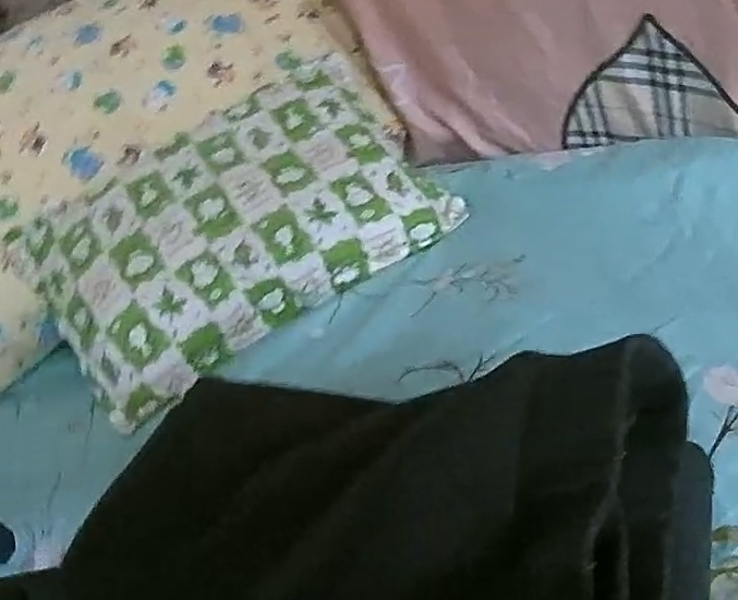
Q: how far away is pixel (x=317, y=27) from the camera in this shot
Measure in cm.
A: roughly 67.4 centimeters
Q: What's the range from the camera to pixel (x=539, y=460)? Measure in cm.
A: roughly 17.1 centimeters
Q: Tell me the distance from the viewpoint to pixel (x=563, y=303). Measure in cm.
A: roughly 39.7 centimeters
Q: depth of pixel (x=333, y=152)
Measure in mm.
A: roughly 574 millimeters
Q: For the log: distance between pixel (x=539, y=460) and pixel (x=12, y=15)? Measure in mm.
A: roughly 2613 millimeters
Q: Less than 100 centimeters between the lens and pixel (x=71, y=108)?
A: yep
